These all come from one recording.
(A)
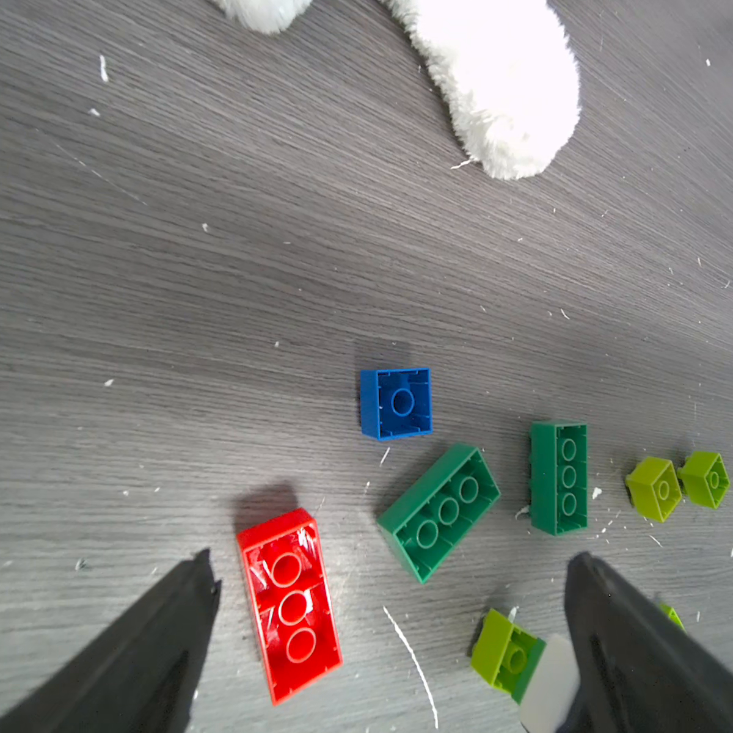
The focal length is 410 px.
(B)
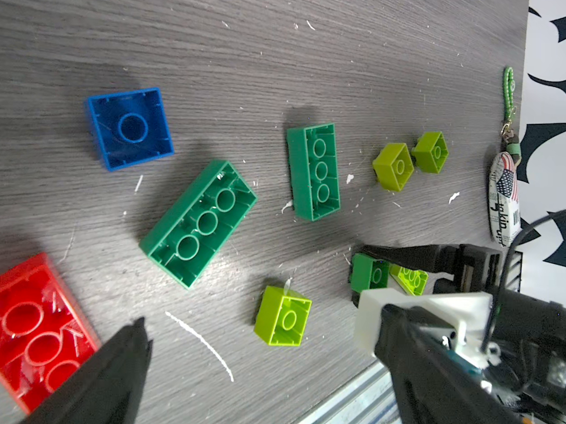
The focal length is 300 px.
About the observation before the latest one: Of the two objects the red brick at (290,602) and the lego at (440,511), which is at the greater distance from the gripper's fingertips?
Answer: lego
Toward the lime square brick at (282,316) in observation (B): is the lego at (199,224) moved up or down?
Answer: down
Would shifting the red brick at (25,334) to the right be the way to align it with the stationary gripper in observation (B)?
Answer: yes
